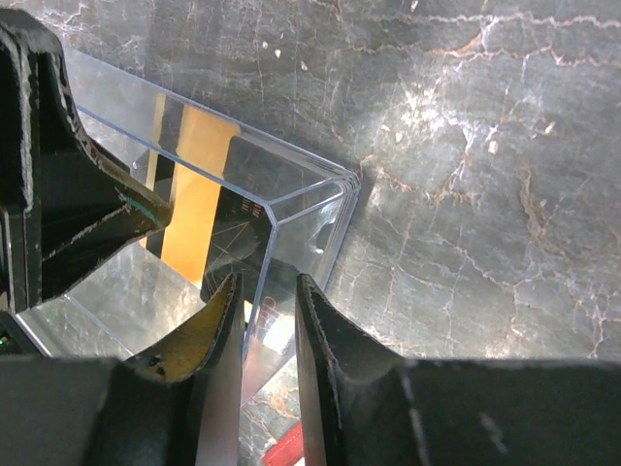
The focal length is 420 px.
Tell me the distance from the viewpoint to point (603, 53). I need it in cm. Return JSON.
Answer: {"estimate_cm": 12}
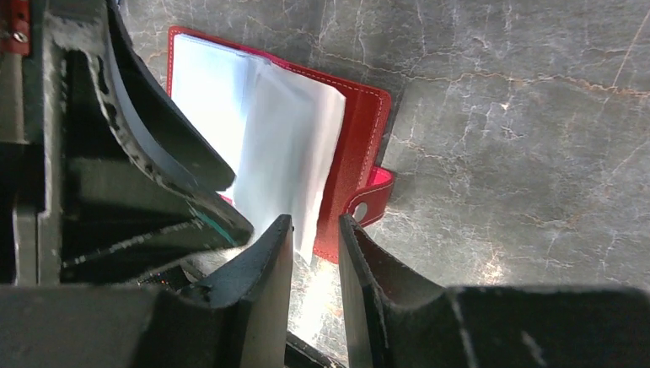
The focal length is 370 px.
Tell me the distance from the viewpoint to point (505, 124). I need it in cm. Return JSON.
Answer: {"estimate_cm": 16}
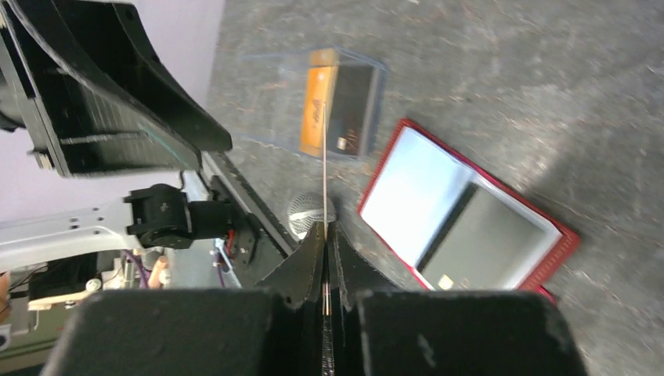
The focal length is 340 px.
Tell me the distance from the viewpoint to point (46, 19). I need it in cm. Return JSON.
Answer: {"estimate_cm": 18}
